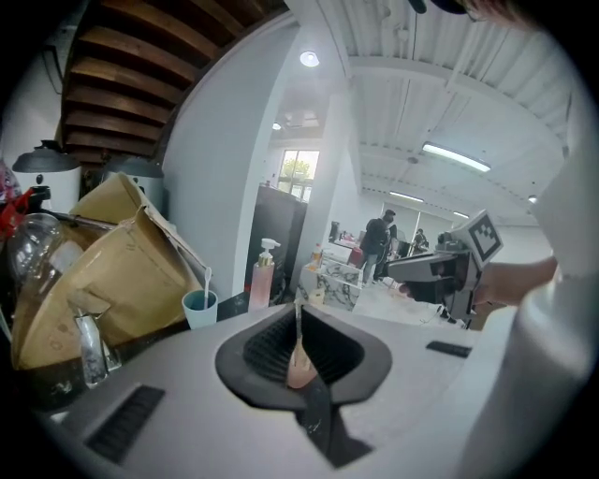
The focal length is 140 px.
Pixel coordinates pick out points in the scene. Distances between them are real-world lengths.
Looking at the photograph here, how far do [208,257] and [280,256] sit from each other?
61.0 cm

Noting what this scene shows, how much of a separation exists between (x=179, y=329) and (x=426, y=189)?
5.583 m

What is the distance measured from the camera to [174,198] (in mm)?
1067

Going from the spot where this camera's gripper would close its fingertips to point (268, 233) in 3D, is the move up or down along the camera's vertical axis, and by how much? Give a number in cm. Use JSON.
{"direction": "up", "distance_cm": 7.8}

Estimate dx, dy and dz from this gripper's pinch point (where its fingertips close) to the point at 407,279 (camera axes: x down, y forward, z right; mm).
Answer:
(11, 66, 156)

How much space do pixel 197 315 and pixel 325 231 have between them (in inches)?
49.94

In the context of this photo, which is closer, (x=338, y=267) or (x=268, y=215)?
(x=268, y=215)

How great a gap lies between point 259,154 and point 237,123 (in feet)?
0.930

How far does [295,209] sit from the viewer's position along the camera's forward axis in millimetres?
1368

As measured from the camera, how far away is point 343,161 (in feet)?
4.295

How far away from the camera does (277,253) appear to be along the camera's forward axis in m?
1.187

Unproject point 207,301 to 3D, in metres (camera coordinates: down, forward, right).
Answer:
(0.162, 0.296, -0.226)

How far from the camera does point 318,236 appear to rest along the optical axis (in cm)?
141.1

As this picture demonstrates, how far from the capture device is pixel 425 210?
11.967ft

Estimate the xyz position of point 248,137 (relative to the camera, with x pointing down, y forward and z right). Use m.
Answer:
(-0.520, 0.629, -0.262)

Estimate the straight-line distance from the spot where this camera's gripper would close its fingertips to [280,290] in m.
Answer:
1.356

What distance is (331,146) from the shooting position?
4.198ft

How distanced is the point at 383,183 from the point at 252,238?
461.3cm

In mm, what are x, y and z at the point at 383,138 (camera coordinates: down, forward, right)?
(-1878, 2137, 1625)

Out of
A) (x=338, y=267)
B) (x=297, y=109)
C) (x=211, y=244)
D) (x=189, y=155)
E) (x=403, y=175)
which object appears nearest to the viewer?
(x=211, y=244)

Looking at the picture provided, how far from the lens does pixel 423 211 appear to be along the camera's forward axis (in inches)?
145.20

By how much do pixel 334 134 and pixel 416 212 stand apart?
4346 millimetres

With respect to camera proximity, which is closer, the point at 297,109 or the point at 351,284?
the point at 351,284

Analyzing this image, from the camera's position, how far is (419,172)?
8.922ft

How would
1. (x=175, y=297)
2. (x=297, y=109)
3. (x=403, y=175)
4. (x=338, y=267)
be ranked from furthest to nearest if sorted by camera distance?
1. (x=403, y=175)
2. (x=297, y=109)
3. (x=338, y=267)
4. (x=175, y=297)

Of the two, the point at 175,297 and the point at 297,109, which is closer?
the point at 175,297

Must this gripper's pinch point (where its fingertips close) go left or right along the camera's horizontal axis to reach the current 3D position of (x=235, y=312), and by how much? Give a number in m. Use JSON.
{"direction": "left", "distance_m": 0.215}
